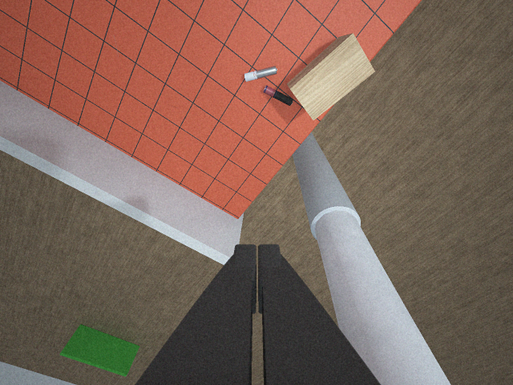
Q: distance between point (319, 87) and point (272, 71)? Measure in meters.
About 0.075 m
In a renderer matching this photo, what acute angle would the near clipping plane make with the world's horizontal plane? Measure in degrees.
About 30°
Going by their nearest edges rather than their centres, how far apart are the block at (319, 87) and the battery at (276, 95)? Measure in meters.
About 0.005 m
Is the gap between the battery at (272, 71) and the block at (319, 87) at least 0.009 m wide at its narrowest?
Yes
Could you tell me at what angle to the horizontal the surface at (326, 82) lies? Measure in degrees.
About 0°
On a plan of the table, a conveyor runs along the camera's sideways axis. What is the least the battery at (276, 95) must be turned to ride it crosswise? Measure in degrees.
About 69°
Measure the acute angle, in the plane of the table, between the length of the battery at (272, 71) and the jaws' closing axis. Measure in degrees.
About 13°
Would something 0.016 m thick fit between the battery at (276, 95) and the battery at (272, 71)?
No
